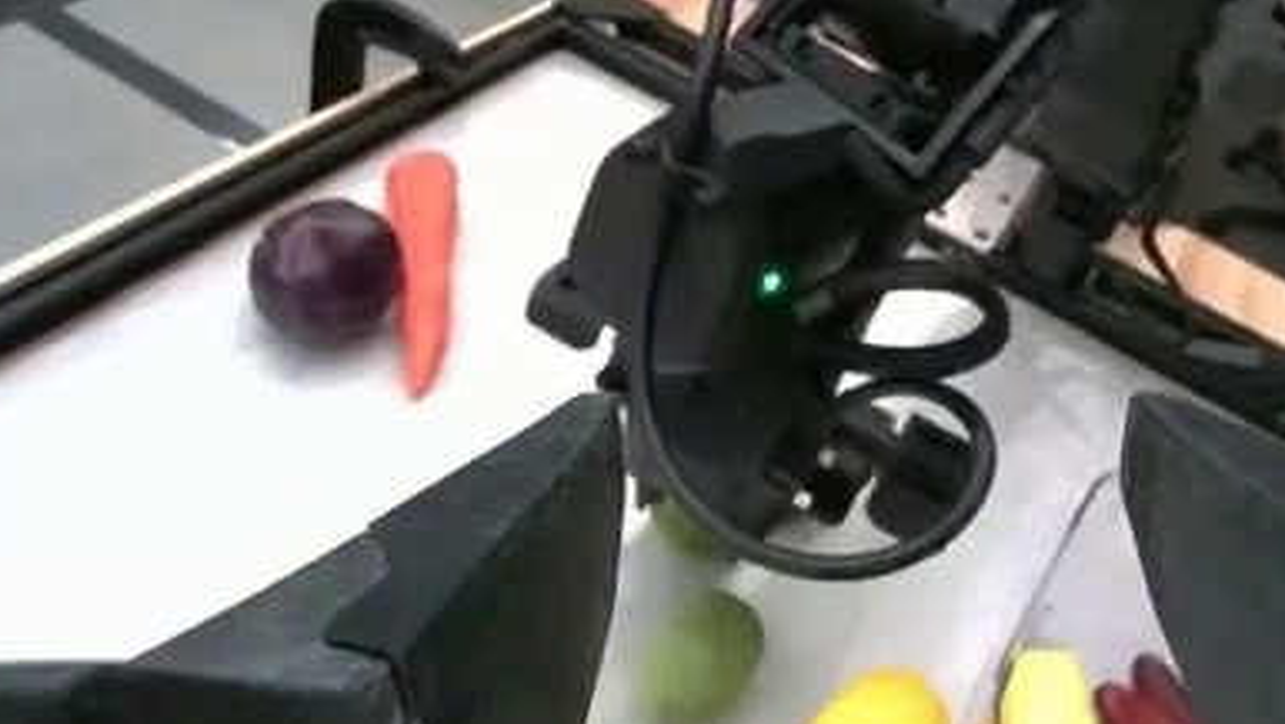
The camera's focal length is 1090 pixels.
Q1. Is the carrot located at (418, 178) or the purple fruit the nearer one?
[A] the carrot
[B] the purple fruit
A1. B

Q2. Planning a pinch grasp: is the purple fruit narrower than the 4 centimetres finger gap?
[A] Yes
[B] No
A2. B

